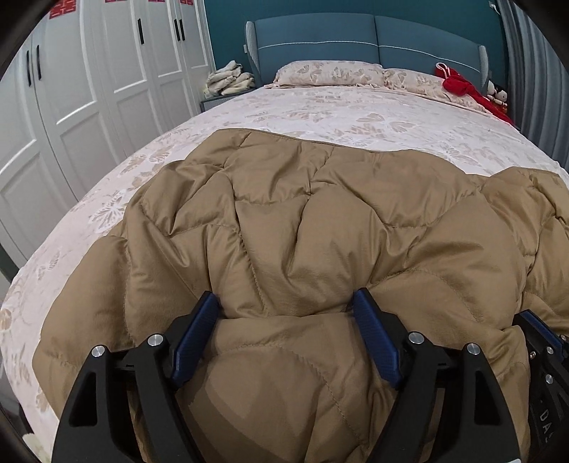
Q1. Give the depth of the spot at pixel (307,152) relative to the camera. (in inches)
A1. About 6.8 in from the camera.

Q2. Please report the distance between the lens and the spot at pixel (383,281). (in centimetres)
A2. About 11.0 cm from the camera.

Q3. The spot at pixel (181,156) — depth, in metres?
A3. 0.368 m or so.

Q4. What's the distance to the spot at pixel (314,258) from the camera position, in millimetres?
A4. Roughly 108 mm.

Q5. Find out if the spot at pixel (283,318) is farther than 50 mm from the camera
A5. Yes.

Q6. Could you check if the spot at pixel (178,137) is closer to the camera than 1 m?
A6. Yes.

